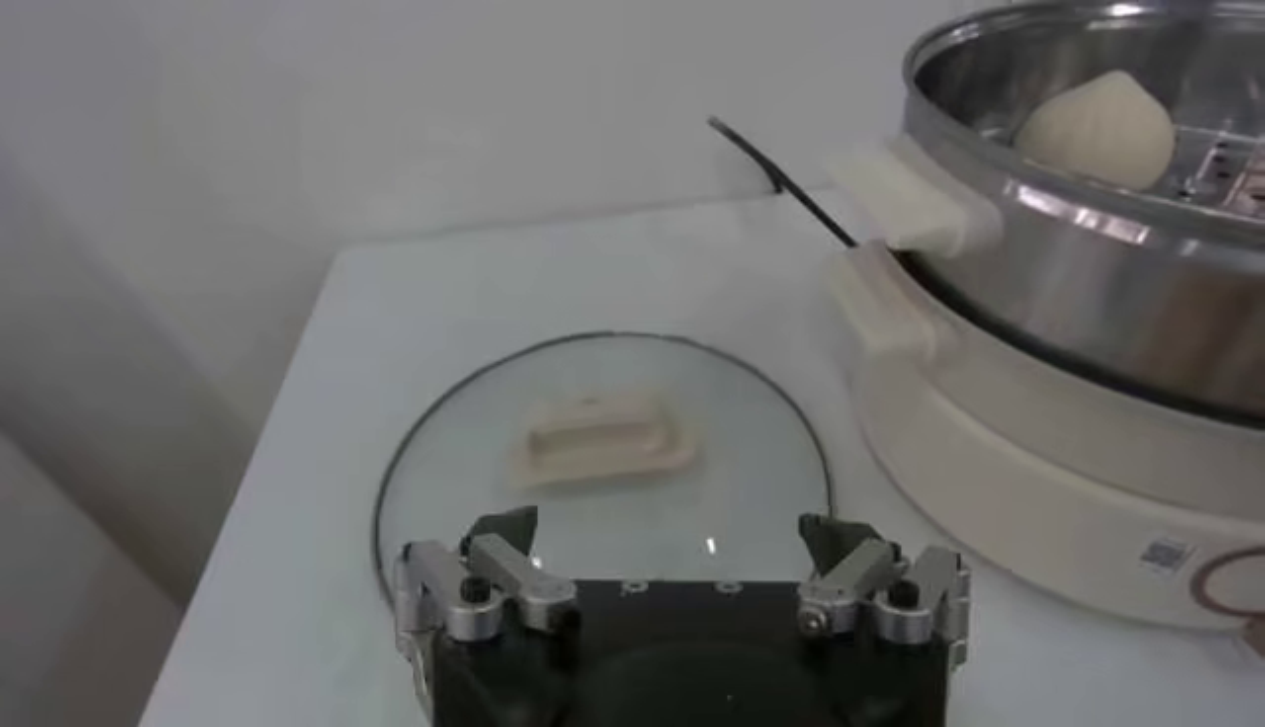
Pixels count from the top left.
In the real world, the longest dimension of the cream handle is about 0.099 m.
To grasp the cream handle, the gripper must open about 0.050 m.
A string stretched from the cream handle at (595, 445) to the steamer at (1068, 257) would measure 0.258 m.
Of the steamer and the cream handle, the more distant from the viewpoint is the cream handle.
